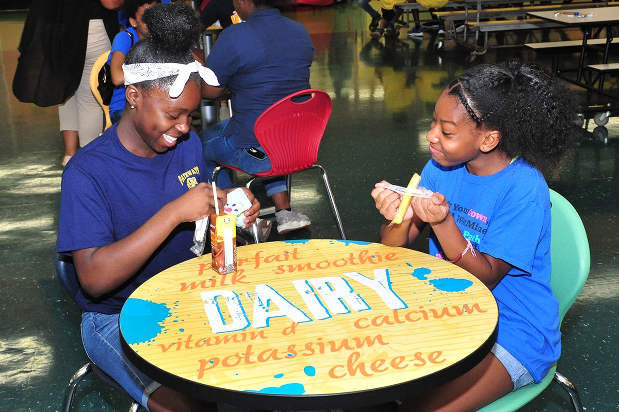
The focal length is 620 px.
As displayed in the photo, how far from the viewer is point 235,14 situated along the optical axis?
432cm

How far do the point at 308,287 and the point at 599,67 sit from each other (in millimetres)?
4798

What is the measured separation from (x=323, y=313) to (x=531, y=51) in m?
8.07

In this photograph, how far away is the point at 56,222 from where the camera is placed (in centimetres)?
367

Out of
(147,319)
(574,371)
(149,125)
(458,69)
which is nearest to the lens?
(147,319)

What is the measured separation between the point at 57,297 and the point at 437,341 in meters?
2.20

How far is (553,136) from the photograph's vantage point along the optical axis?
165cm

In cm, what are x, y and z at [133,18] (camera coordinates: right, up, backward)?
(-99, 106, -348)

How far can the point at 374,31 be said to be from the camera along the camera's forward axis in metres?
10.4

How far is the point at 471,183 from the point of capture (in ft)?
5.69

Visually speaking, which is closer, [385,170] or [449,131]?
[449,131]

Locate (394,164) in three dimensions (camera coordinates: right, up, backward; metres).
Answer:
(0.62, 0.30, -4.46)

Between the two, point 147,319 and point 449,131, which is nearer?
point 147,319

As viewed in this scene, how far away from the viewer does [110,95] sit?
3426 mm

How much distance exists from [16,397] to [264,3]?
6.90ft

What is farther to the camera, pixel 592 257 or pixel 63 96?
pixel 63 96

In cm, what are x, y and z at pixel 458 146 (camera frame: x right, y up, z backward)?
(40, 16, -167)

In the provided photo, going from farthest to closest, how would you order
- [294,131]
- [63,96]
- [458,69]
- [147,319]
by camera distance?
[458,69] → [63,96] → [294,131] → [147,319]

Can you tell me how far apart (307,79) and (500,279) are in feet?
6.37

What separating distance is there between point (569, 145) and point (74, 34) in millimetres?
3341

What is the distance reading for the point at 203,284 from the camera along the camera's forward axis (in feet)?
4.83

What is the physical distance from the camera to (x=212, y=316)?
132 centimetres

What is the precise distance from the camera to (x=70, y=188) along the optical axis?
5.08 feet
